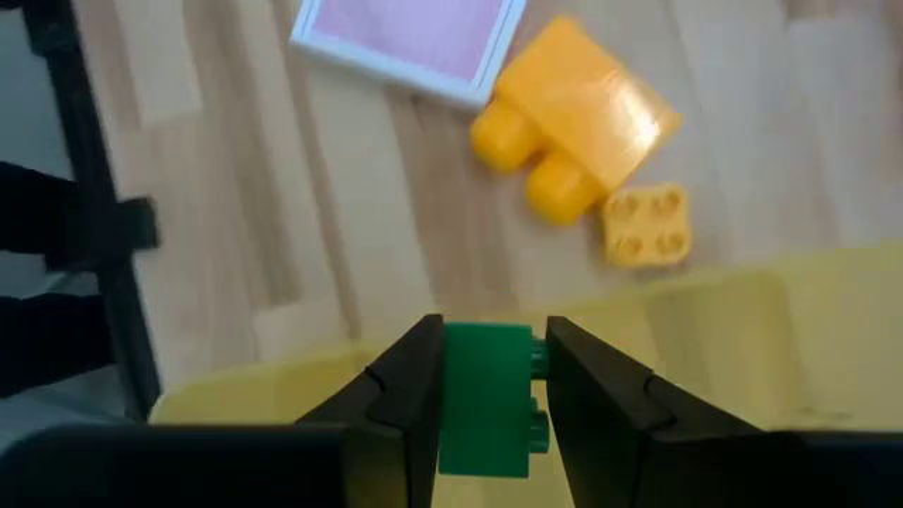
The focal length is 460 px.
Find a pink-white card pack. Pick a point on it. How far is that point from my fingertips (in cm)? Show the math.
Where the fingertips would meet: at (496, 333), depth ≈ 10.9 cm
Pink-white card pack: at (431, 44), depth ≈ 19.1 cm
Ahead = object depth − fingertip depth = 19.1 − 10.9 = 8.2 cm
Right of the fingertips ≈ -1.9 cm
Down from the fingertips ≈ -10.7 cm
Straight-line distance = √(ahead² + right² + down²) = √(8.2² + (-1.9)² + (-10.7)²) = 13.6 cm
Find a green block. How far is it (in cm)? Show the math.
Pixel: (490, 438)
Opposite edges: (492, 476), (499, 325)
Span in the image = √((499 − 492)² + (476 − 325)²) = 151 px
Actual span ≈ 3.1 cm
Distance = focal length × actual span / span in the image = 460 × 3.1 / 151 = 9.4 cm
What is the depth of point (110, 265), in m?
0.224
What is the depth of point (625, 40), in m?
0.202
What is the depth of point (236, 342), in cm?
21.9
